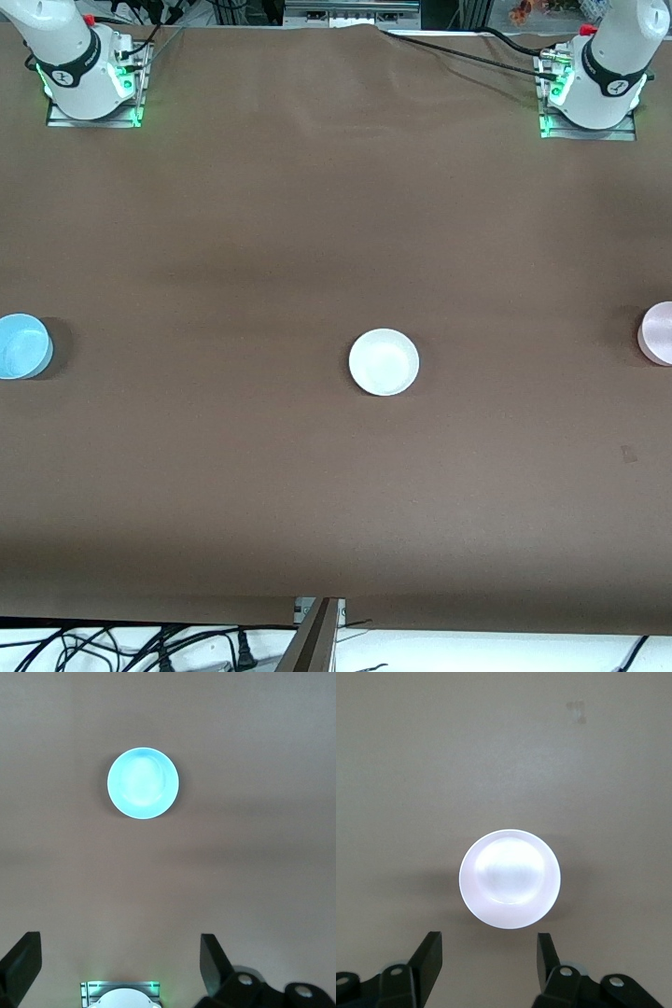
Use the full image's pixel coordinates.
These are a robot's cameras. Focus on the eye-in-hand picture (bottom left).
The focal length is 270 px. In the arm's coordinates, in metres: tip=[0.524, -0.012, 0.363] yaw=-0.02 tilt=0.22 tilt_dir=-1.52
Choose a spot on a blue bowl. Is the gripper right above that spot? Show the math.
Blue bowl: pixel (143, 784)
Going straight down, the gripper lands at: (129, 812)
Gap right in the image ≈ 0.027 m
Gap up in the image ≈ 0.046 m
Image right, in the arm's axes = (cos(yaw), sin(yaw)) = (cos(-0.02), sin(-0.02)) = (1.000, -0.020)
Image up, in the arm's axes = (-sin(yaw), cos(yaw)) = (0.020, 1.000)
Move = gap right × image right + gap up × image up = 0.027 × (1.000, -0.020) + 0.046 × (0.020, 1.000) = (0.028, 0.045) m
Goal = tip + move = (0.524, -0.012) + (0.028, 0.045) = (0.552, 0.033) m
Length of the move = √(0.028² + 0.045²) = 0.053 m
Lined up (within 0.02 m)? 0.053 ≥ 0.02, so no
